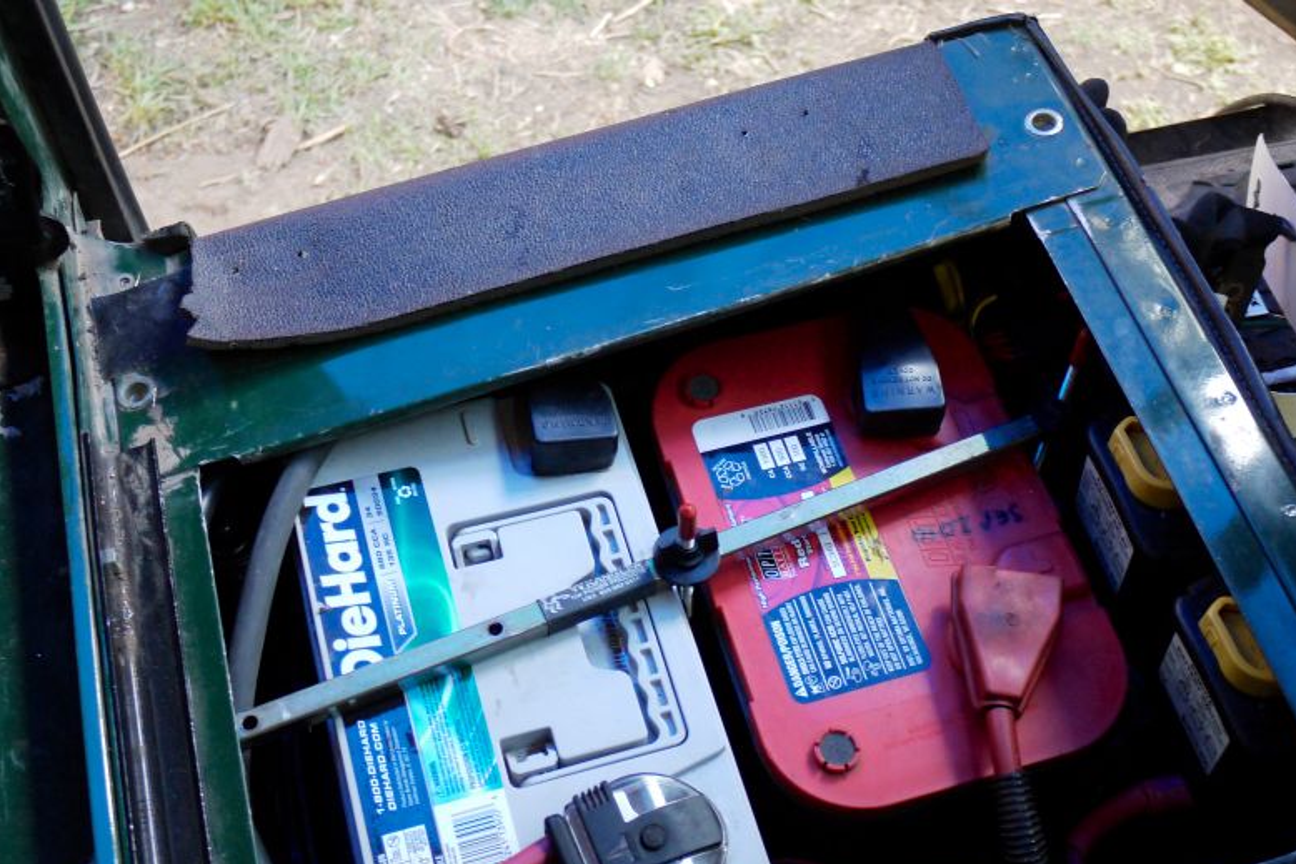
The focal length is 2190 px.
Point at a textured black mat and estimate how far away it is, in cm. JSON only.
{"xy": [580, 200], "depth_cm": 108.7}
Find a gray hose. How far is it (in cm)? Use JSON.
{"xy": [269, 573], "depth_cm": 102.4}
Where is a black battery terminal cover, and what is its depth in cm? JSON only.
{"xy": [638, 854], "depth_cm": 95.8}
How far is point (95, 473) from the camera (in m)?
1.005
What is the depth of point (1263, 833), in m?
1.047
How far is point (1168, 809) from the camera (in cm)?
105.9
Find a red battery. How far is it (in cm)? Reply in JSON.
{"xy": [872, 568], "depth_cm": 108.2}
